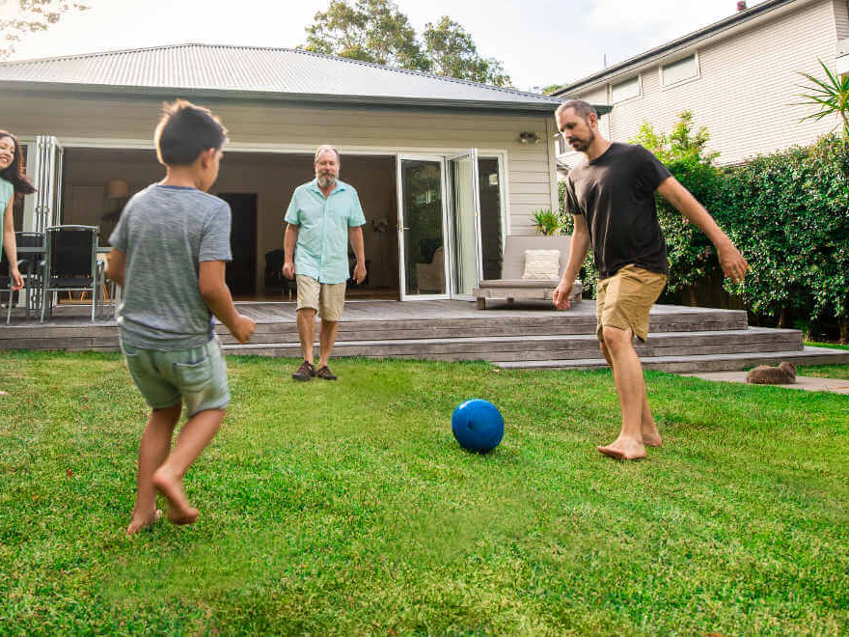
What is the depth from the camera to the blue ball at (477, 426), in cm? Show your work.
Edges: (479, 398), (479, 453)
Real size across the view ~ 22.5 cm
Size in the image = 453 - 398 = 55 px
Focal length ~ 650 px
Depth = focal length * real size / size in the image = 650 * 22.5 / 55 = 265.9 cm
